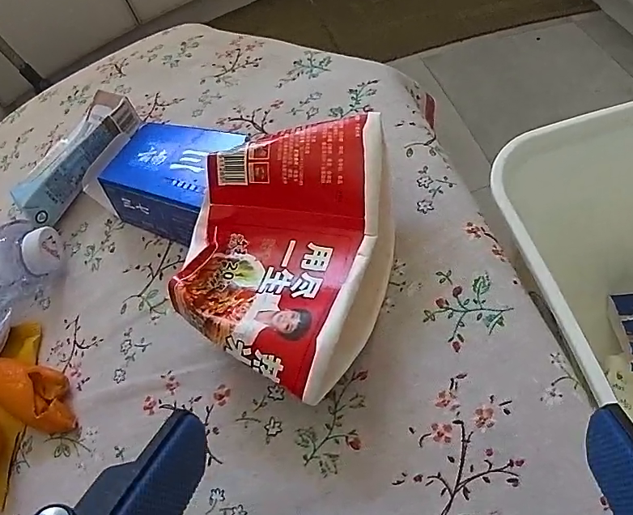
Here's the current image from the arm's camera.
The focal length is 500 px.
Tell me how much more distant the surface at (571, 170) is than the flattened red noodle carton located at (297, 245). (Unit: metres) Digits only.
0.039
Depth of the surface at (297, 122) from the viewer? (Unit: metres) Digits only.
0.342
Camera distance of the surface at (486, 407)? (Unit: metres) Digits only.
0.205
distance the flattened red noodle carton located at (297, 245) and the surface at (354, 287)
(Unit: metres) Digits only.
0.042
